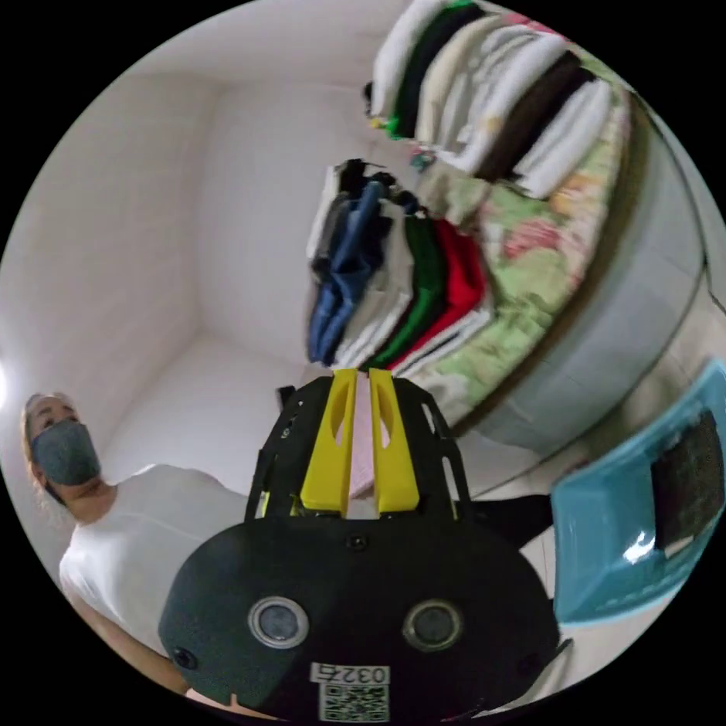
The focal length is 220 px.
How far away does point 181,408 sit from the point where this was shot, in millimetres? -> 1873 mm
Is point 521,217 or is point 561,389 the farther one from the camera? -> point 561,389
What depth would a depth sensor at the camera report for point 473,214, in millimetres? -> 368 mm
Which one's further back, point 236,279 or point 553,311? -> point 236,279
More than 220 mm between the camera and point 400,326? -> yes
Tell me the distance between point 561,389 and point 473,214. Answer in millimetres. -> 395 mm
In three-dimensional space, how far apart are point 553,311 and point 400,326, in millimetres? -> 228 mm
